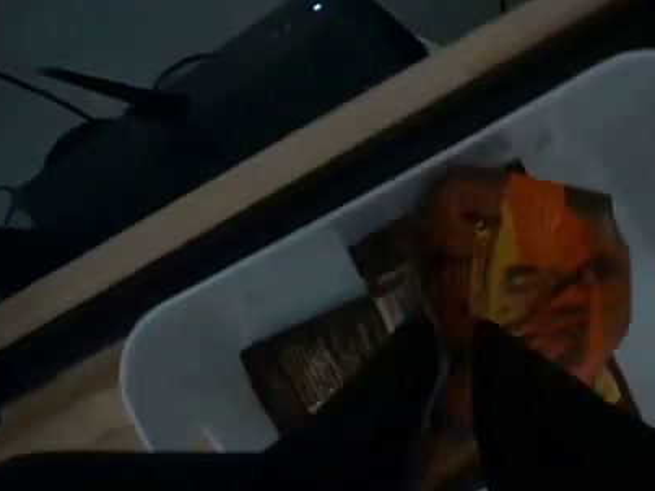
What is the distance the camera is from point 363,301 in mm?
206

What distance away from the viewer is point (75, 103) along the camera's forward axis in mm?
1145

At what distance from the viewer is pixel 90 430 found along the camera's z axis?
260 mm

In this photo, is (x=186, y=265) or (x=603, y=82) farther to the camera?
(x=186, y=265)

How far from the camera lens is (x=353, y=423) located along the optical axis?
0.208ft

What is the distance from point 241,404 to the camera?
8.20 inches

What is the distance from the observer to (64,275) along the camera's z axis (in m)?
0.263

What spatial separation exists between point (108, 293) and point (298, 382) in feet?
0.344

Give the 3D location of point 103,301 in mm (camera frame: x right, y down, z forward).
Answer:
(-102, 26, 258)

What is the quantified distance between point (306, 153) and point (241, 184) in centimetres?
3.3

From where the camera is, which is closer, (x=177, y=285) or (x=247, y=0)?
(x=177, y=285)

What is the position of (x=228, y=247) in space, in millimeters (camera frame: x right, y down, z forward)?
(-45, 1, 253)

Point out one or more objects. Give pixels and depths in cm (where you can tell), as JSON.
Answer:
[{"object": "brown packet", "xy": [322, 358], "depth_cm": 20.9}, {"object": "orange packet", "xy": [558, 277]}]

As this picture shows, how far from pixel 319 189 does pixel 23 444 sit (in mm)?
183

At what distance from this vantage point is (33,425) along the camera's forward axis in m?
0.263

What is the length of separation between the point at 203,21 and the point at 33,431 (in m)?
1.041

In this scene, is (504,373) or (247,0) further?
(247,0)

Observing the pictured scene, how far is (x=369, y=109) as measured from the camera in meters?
0.243
